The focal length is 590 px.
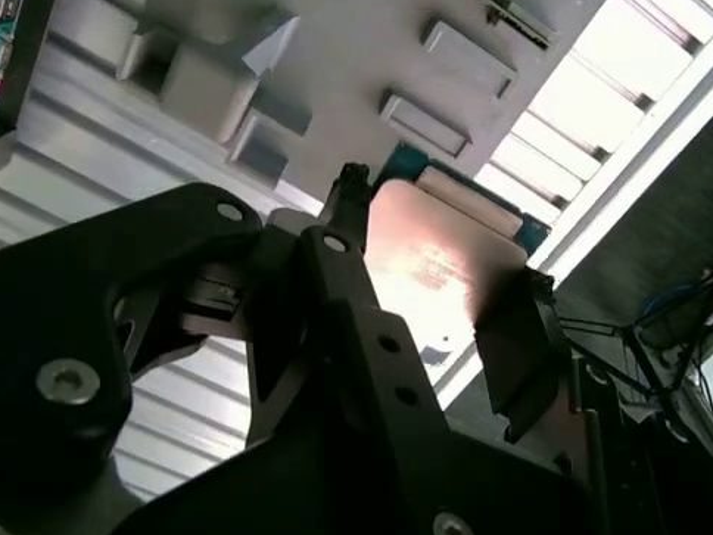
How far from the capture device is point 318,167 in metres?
0.383

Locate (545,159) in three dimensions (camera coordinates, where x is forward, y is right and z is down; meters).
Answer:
(0.377, 0.123, -0.070)

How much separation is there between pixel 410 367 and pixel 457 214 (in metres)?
0.063

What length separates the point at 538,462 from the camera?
0.086 meters

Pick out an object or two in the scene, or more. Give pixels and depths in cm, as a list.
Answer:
- cpu (432, 273): 14.6 cm

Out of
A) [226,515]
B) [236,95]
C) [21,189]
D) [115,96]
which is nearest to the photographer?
[226,515]

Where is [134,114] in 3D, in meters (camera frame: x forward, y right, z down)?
(0.381, -0.139, -0.096)

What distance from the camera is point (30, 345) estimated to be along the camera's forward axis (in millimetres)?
67

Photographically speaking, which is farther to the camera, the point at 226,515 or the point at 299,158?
the point at 299,158

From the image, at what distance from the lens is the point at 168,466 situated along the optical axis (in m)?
0.545

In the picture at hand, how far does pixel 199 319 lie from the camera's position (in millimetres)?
105

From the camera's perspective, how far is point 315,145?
375mm

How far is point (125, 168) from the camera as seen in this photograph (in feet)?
1.309

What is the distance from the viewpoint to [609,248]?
135.0cm

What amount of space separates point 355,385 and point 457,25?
30.4cm

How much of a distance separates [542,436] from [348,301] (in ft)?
0.159

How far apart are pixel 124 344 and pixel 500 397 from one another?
8.4cm

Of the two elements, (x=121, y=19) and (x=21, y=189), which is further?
(x=21, y=189)
